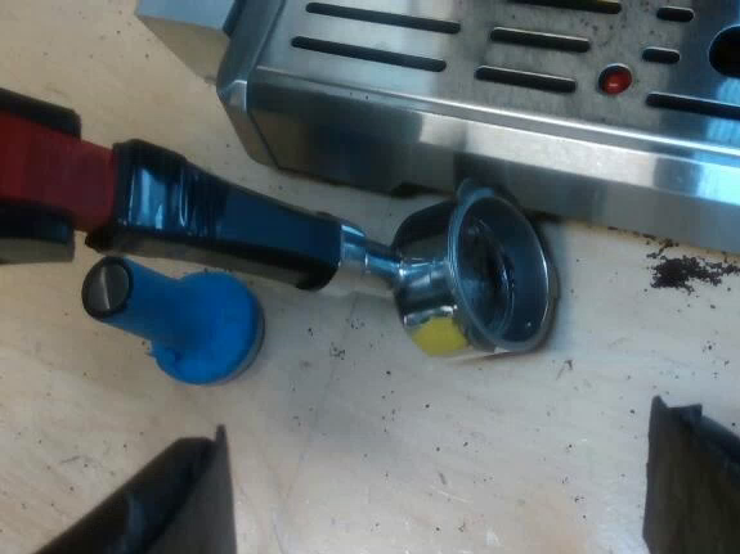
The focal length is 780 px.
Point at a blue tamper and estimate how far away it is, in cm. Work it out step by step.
Location: (201, 320)
Edges: (87, 310), (261, 336)
Size in pixels = √((261 - 87)² + (336 - 310)²) = 176 px
Physical size ≈ 7.4 cm
Depth = focal length × physical size / size in pixels = 780 × 7.4 / 176 = 32.8 cm
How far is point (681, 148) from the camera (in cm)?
25.1
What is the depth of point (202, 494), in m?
0.097
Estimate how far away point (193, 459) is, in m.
0.098
